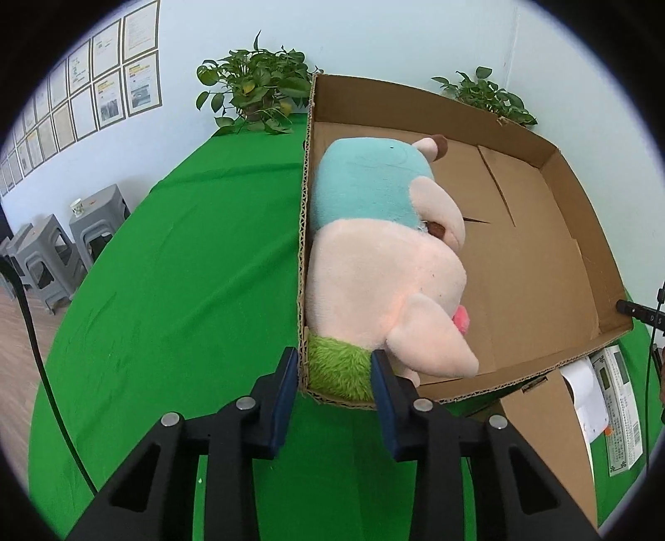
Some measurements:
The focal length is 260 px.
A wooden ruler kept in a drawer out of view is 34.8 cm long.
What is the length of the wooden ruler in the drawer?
34.8 cm

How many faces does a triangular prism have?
Five faces

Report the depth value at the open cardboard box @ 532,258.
roughly 25.5 centimeters

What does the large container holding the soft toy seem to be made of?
It seems to be made of brown corrugated cardboard.

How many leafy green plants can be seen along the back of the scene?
Two plants

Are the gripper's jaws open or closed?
The gripper's jaws are open.

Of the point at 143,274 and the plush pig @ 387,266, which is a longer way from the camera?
the point at 143,274

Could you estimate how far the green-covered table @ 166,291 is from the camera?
roughly 23.4 centimeters

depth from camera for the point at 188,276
roughly 25.1 centimeters

